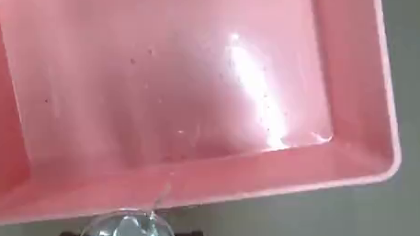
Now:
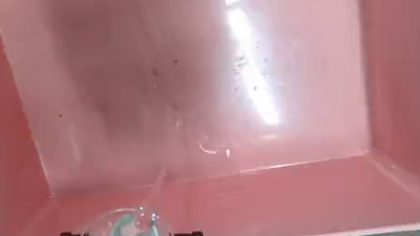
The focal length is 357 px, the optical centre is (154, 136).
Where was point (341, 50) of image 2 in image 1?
[298, 43]
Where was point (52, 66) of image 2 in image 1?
[43, 56]
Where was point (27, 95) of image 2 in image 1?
[18, 82]
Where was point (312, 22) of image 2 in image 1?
[271, 17]
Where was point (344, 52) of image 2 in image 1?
[301, 45]
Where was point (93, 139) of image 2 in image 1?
[74, 123]
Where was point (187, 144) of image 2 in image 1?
[159, 130]
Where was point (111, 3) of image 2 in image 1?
[97, 1]
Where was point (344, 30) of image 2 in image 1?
[299, 25]
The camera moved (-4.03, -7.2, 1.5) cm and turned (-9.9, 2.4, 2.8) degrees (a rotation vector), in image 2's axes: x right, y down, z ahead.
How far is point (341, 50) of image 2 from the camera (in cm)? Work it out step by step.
Match in image 1: (298, 43)
Lens distortion: small
With the camera's turn undone = (298, 43) rotated by (9.9, -2.4, -2.8) degrees = (283, -32)
Parallax in y = -32 - 50 = -82 px
Pixels from centre = -32 - 136 = -168 px
Depth = (focal length * move down - pixels from centre * move ahead) / parallax = (357 * (-7.2) - (-168) * 1.5) / (-82) = (-2570.4 - (-252)) / (-82) = -2318.4 / (-82) = 28.3 cm
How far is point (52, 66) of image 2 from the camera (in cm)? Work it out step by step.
Match in image 1: (43, 56)
Lens distortion: small
With the camera's turn undone = (43, 56) rotated by (9.9, -2.4, -2.8) degrees = (14, -7)
Parallax in y = -7 - 66 = -73 px
Pixels from centre = -7 - 136 = -143 px
Depth = (focal length * move down - pixels from centre * move ahead) / parallax = (357 * (-7.2) - (-143) * 1.5) / (-73) = (-2570.4 - (-214.5)) / (-73) = -2355.9 / (-73) = 32.3 cm
